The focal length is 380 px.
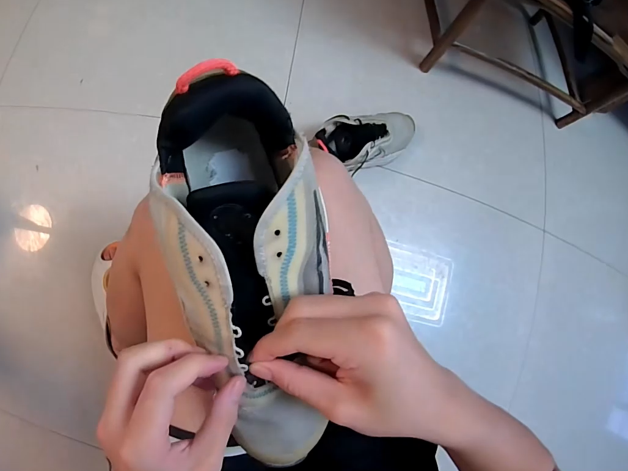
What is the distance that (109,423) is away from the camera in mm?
173

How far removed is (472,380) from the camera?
869mm

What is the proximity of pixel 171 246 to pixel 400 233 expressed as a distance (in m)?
0.704

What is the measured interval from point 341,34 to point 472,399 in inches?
35.15

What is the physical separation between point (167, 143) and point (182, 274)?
2.99 inches

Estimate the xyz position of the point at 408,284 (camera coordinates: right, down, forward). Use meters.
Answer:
(0.220, 0.104, 0.842)

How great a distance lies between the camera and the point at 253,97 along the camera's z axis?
0.196 meters

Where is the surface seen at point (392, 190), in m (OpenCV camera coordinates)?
(0.183, -0.105, 0.853)

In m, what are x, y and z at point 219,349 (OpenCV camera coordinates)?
(-0.057, 0.070, 0.219)

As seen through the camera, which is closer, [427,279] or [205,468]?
[205,468]

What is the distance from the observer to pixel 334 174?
0.332 m

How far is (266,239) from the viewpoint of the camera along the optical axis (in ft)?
0.712

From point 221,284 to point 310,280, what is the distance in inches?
2.71

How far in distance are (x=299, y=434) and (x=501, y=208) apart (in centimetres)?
87.0

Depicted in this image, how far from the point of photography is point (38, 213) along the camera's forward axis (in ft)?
2.274

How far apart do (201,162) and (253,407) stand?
0.181 meters

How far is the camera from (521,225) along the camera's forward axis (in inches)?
36.84

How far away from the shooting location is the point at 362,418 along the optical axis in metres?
0.203

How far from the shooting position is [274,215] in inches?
8.35
